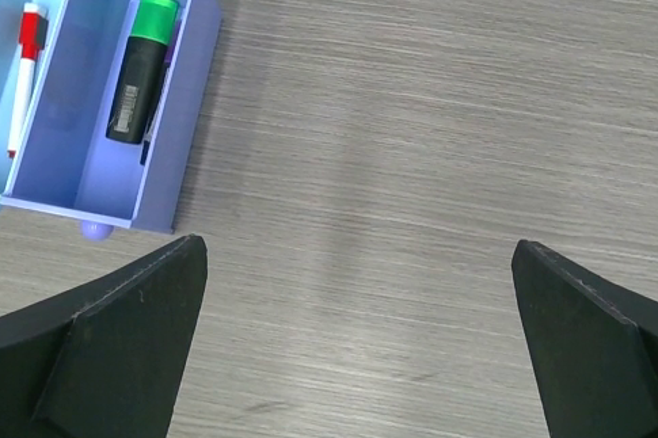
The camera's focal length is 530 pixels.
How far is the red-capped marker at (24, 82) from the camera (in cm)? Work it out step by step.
Real size: about 11.0 cm
Edge pixels: (12, 158), (37, 5)
Size in the image = sqrt((37 - 12)^2 + (158 - 5)^2) = 155 px
Distance = focal length * real size / size in the image = 530 * 11.0 / 155 = 37.6 cm
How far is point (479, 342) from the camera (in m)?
0.35
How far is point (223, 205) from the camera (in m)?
0.37
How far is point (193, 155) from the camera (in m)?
0.38
